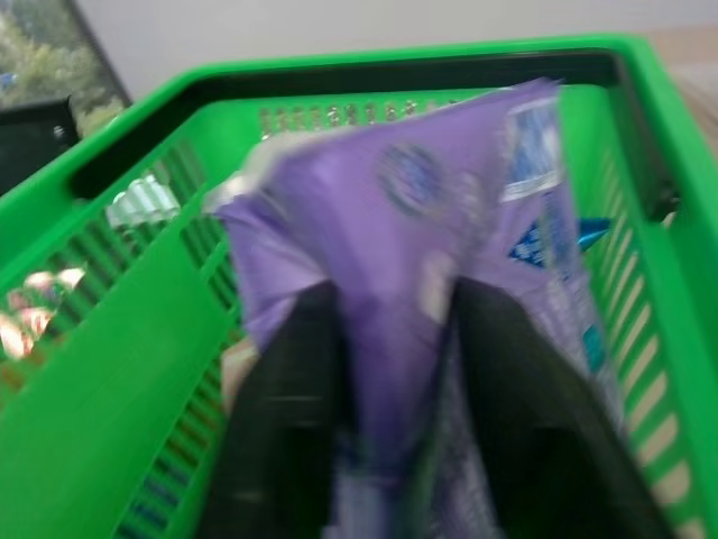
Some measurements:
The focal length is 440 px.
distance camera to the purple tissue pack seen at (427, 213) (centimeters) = 9.0
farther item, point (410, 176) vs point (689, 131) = point (689, 131)
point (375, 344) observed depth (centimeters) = 7.9
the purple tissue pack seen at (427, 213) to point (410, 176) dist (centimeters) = 0.8
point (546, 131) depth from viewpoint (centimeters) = 12.5
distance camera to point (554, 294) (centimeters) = 12.4
